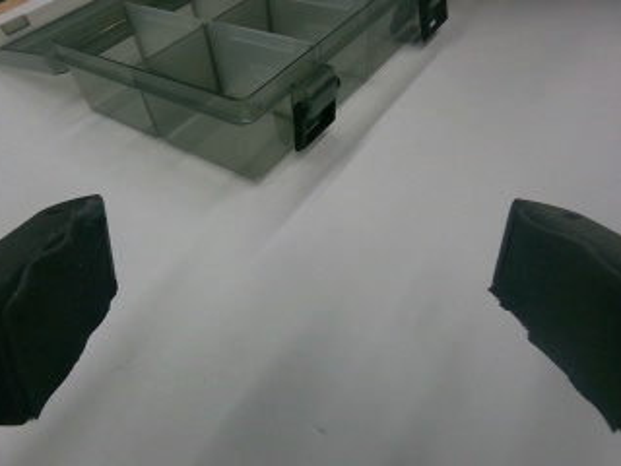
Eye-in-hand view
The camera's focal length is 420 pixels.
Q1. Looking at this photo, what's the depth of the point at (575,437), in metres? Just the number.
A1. 0.117

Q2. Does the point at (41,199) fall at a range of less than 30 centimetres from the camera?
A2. yep

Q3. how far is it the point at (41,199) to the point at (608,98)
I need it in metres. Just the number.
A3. 0.274

